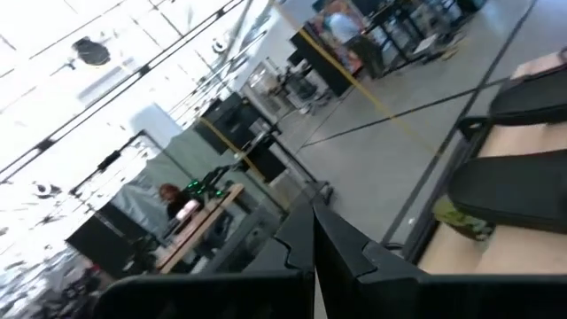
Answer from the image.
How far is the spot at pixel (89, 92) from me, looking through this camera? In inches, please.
119.7
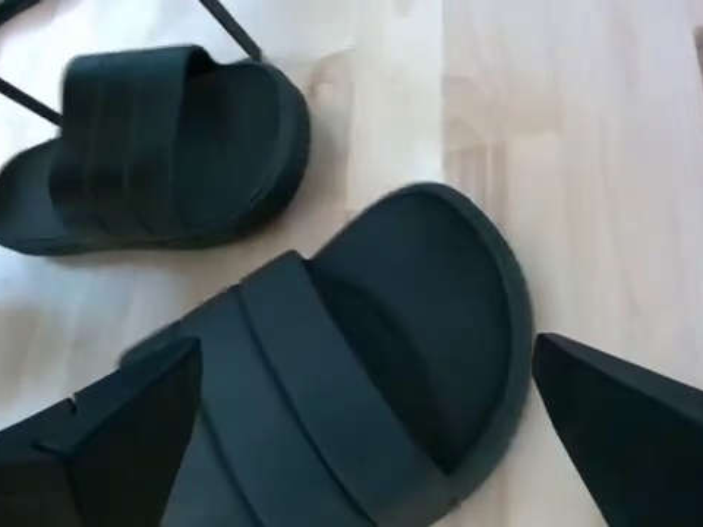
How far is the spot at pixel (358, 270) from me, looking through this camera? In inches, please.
7.5
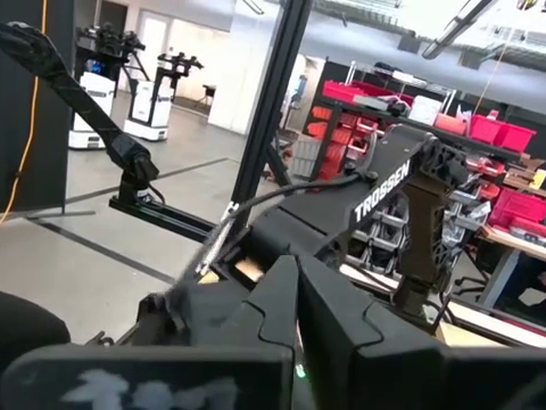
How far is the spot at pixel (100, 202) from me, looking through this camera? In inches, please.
103.5
